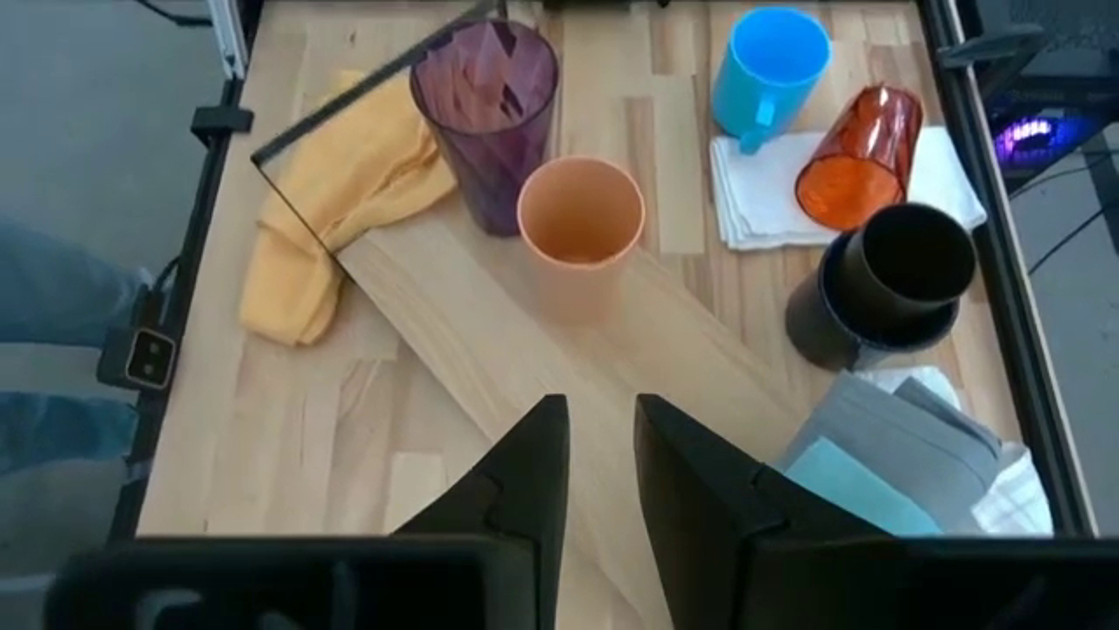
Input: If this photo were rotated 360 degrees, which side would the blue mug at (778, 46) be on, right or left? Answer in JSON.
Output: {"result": "right"}
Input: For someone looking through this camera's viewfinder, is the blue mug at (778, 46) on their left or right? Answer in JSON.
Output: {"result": "right"}
